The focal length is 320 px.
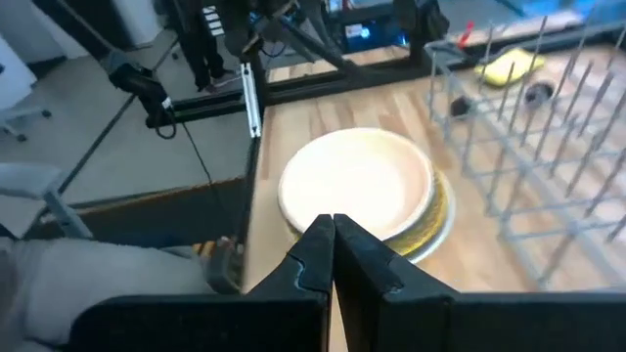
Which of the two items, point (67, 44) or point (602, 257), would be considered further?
point (67, 44)

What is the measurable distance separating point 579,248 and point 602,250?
0.021m

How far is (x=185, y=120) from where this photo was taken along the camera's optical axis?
0.756m

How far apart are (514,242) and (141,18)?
16.290 ft

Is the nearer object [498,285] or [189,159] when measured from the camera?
[498,285]

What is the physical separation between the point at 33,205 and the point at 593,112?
119.01 inches

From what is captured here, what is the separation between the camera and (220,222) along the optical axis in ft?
5.669

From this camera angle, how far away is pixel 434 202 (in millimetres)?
377

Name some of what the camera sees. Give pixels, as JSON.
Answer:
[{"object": "wire rack", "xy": [529, 155]}]

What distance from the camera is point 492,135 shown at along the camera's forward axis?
1.696 feet

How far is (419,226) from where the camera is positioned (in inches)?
14.14

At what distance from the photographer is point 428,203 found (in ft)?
1.201

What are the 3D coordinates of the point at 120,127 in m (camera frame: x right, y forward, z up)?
(-1.775, 2.936, 0.425)

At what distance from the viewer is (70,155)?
2.706 meters

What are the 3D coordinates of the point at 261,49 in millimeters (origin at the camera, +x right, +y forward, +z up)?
(-77, 480, 187)

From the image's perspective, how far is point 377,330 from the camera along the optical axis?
6.0cm

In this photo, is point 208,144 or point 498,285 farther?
point 208,144

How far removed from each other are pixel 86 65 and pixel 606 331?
5794mm
